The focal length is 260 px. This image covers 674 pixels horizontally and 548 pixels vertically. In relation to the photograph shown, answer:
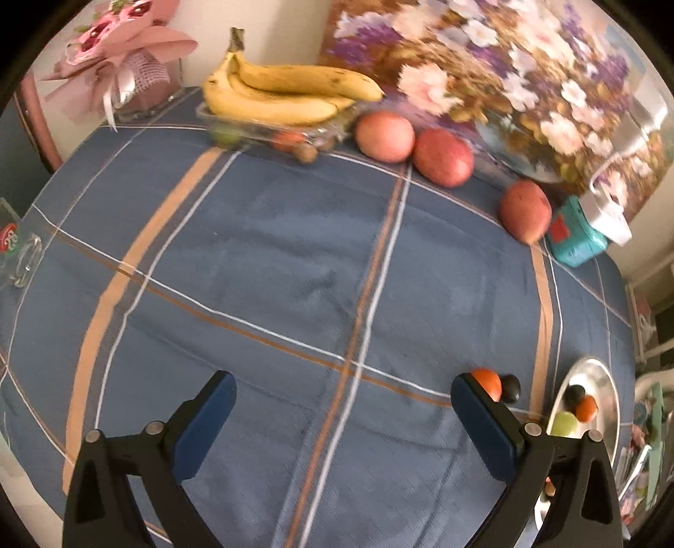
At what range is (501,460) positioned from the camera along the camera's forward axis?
0.058 metres

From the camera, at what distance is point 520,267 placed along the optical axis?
25.5 cm

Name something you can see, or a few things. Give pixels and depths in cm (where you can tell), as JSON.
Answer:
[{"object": "orange", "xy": [488, 381], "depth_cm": 17.4}, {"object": "glass", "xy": [21, 261]}, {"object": "flower painting", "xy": [526, 71]}, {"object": "pink bouquet", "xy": [122, 63]}]

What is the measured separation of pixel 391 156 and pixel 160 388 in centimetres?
33.0

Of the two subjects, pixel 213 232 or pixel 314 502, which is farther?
pixel 213 232

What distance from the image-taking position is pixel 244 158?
0.838 ft

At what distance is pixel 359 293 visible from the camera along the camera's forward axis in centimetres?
21.4

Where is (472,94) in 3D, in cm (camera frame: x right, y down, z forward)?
(16.8, -25.8, 22.3)

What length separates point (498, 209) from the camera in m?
0.295

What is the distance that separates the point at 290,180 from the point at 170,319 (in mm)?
179

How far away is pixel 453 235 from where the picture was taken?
0.830ft

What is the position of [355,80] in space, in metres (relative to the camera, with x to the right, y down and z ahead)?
(0.015, -0.225, 0.201)

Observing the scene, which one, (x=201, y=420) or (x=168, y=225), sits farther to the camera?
(x=168, y=225)

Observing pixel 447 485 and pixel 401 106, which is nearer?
pixel 447 485

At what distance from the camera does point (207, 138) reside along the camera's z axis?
0.871ft

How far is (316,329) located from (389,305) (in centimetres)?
6.5

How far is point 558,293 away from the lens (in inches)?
10.02

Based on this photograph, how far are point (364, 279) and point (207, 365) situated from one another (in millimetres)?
145
